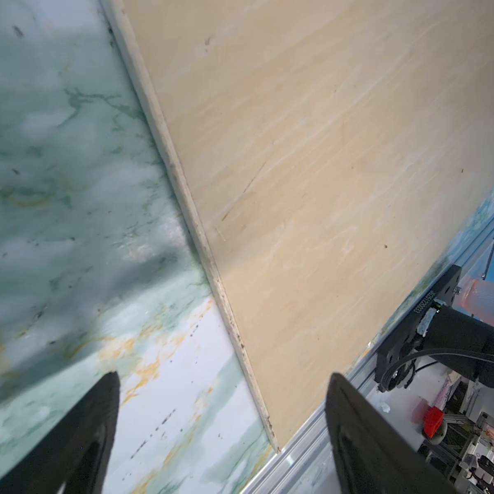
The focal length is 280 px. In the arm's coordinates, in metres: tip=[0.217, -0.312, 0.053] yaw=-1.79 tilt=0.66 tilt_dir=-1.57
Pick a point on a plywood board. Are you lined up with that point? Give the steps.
Plywood board: at (332, 115)
Spot straight below the gripper: (169, 332)
Error right in the image ≈ 0.094 m
Error up in the image ≈ 0.084 m
Image right, in the arm's axes = (cos(yaw), sin(yaw)) = (cos(-1.79), sin(-1.79)) = (-0.217, -0.976)
Image up, in the arm's axes = (-sin(yaw), cos(yaw)) = (0.976, -0.217)
Move = error right × image right + error up × image up = 0.094 × (-0.217, -0.976) + 0.084 × (0.976, -0.217) = (0.062, -0.110) m
New position = tip + move = (0.217, -0.312) + (0.062, -0.110) = (0.279, -0.422) m
Length of the move = √(0.062² + (-0.110)²) = 0.126 m
Lined up (within 0.02 m)? 0.126 ≥ 0.02, so no
